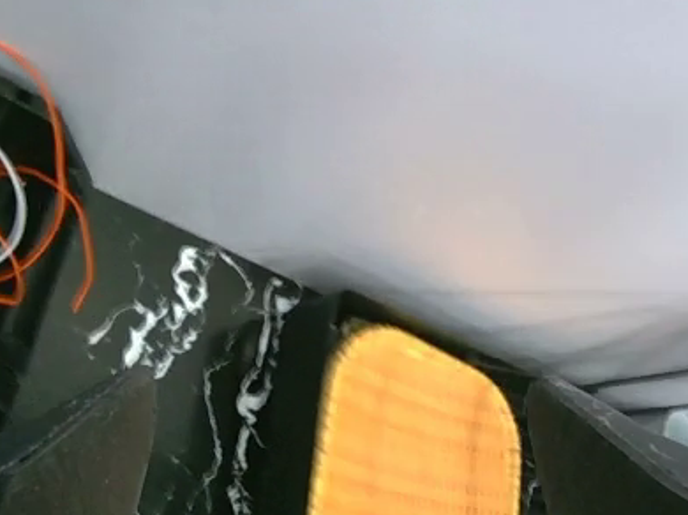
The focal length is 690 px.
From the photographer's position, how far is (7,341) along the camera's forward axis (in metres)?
0.319

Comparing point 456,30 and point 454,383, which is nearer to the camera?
point 456,30

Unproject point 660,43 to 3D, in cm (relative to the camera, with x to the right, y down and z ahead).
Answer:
(11.9, -8.0, 26.0)

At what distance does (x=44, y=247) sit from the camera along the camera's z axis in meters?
0.347

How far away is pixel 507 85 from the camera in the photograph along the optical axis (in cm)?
29.3

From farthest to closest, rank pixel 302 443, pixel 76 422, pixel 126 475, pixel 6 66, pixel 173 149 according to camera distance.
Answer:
pixel 302 443 → pixel 173 149 → pixel 6 66 → pixel 126 475 → pixel 76 422

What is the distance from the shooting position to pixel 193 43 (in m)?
0.296

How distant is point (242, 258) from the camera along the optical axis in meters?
0.482

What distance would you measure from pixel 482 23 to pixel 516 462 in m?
0.373

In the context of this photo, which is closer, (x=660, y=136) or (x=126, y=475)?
(x=126, y=475)

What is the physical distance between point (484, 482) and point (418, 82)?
333mm

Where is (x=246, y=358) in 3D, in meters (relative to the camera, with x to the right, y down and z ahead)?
(-0.066, 0.069, 0.462)

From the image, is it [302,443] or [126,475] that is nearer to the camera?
[126,475]

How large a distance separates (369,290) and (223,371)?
0.406 feet

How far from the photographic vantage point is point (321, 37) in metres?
0.283

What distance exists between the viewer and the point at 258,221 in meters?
0.433

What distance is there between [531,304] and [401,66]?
0.833 ft

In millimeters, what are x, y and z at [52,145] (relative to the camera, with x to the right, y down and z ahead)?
(-146, -56, 348)

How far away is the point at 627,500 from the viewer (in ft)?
0.305

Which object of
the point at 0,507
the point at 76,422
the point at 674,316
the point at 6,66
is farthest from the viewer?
the point at 674,316

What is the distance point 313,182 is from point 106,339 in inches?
6.00

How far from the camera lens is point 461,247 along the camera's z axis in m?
0.429

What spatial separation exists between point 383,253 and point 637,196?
0.160m
